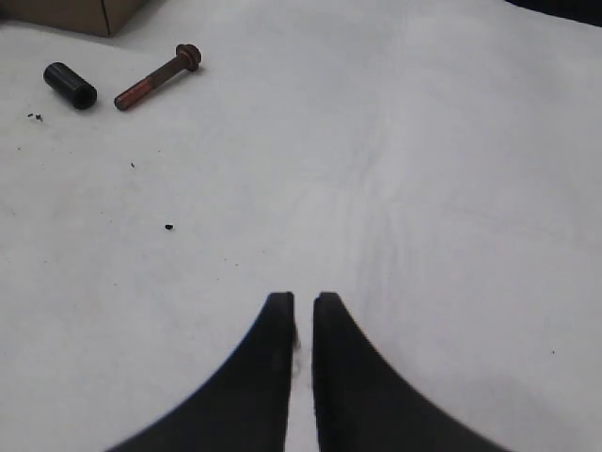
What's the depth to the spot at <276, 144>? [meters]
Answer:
0.312
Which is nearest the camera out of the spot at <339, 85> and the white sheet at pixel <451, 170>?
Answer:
white sheet at pixel <451, 170>
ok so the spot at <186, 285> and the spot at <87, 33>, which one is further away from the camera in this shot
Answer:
spot at <87, 33>
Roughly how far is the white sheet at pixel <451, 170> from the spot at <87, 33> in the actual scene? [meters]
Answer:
0.296
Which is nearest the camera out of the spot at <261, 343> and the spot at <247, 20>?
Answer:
spot at <261, 343>
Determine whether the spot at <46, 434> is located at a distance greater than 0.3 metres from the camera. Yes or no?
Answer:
No.
